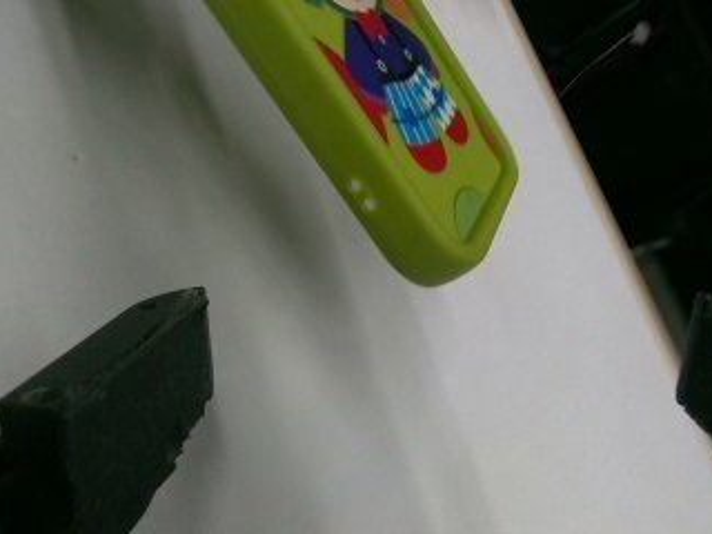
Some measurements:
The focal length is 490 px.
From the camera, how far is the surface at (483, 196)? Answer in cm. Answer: I'd say 12.6 cm.
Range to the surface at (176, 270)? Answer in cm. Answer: 14.1 cm, roughly.
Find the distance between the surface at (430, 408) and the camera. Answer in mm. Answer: It's 184 mm away.
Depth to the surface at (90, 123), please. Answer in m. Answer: The camera is 0.140 m from the surface at (90, 123).
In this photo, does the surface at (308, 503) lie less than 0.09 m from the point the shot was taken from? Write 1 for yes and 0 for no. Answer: 0
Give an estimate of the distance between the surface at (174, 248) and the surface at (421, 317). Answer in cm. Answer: Somewhere around 10.1 cm.
